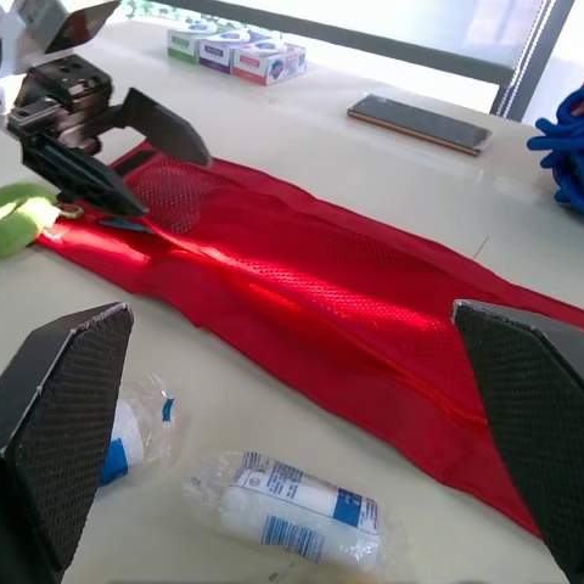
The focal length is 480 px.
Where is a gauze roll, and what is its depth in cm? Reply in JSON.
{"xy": [248, 495], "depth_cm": 19.3}
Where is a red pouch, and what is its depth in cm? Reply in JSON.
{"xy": [335, 298], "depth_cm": 28.8}
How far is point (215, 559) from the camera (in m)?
0.186
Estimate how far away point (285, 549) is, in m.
0.188
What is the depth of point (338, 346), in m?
0.262
